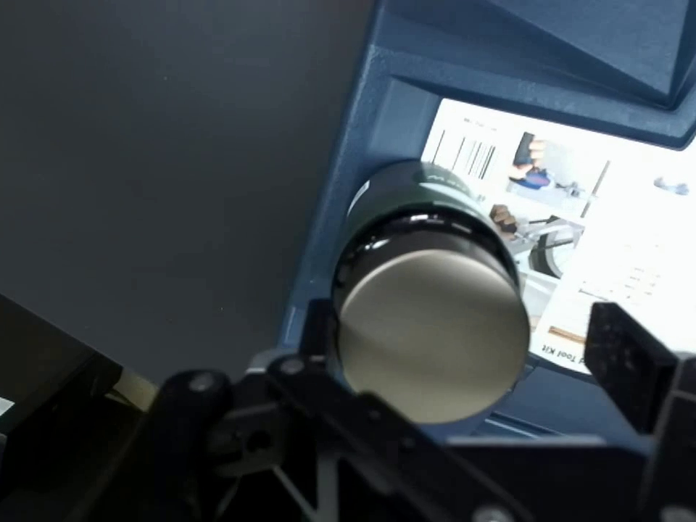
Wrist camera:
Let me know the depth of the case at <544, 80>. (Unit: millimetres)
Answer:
Close to 229 mm.
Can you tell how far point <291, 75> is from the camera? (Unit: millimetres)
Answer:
Roughly 302 mm from the viewpoint.
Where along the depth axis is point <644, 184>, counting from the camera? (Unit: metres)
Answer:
Somewhere near 0.24 m.
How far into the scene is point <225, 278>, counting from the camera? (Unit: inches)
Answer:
14 in, roughly.
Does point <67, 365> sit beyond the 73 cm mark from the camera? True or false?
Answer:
true
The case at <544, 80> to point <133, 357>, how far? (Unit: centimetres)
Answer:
That's roughly 33 cm.
